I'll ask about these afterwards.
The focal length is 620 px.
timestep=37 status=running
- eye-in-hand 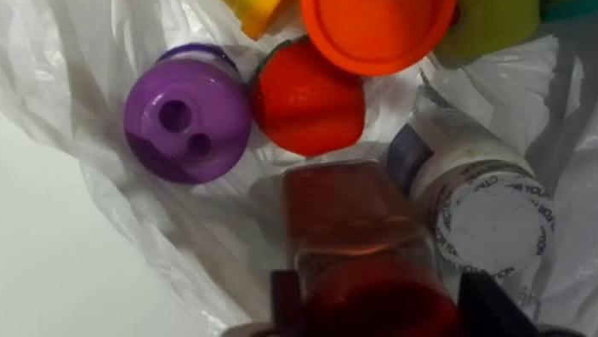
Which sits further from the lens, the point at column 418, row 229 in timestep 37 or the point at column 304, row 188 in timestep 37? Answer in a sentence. Depth comparison of the point at column 304, row 188 in timestep 37 and the point at column 418, row 229 in timestep 37: the farther is the point at column 304, row 188 in timestep 37.
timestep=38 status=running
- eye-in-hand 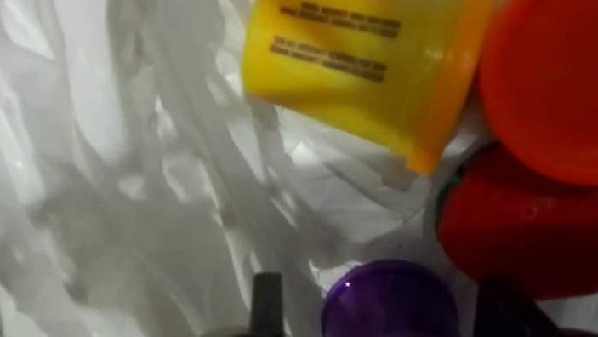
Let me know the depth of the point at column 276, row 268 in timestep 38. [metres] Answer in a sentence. Along the camera's viewing axis, the point at column 276, row 268 in timestep 38 is 0.200 m out.
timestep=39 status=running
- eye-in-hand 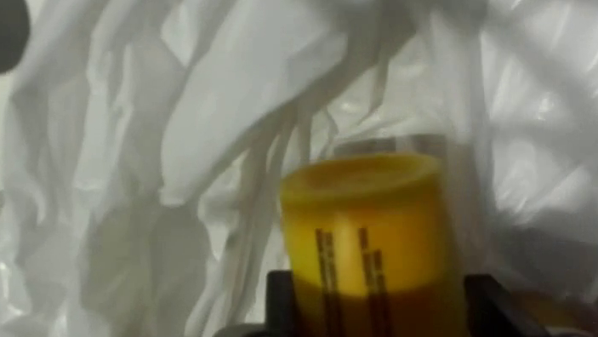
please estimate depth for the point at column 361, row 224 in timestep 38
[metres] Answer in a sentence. The point at column 361, row 224 in timestep 38 has a depth from the camera of 0.203 m.
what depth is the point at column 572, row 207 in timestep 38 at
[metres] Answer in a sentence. Looking through the camera, the point at column 572, row 207 in timestep 38 is about 0.159 m away.
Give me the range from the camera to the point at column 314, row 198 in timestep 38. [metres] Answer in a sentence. The picture puts the point at column 314, row 198 in timestep 38 at a depth of 0.202 m.
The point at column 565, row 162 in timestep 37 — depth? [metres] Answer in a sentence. From the lens, the point at column 565, row 162 in timestep 37 is about 0.256 m away.
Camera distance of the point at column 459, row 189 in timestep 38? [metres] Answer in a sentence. The camera's distance to the point at column 459, row 189 in timestep 38 comes out to 0.172 m.
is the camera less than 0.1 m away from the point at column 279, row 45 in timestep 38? No
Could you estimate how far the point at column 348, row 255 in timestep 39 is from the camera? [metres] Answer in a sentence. The camera depth at the point at column 348, row 255 in timestep 39 is 0.133 m.
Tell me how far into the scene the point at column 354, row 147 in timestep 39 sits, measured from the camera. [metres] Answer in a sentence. The distance from the camera to the point at column 354, row 147 in timestep 39 is 0.173 m.
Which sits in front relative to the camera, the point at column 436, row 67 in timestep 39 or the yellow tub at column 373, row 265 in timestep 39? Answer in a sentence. Measured from the camera, the closer of the point at column 436, row 67 in timestep 39 and the yellow tub at column 373, row 265 in timestep 39 is the yellow tub at column 373, row 265 in timestep 39.
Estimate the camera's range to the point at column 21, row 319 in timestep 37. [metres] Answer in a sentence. The point at column 21, row 319 in timestep 37 is at a depth of 0.307 m.
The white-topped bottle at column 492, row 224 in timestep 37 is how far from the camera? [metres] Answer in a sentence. The z-distance from the camera to the white-topped bottle at column 492, row 224 in timestep 37 is 0.210 m.
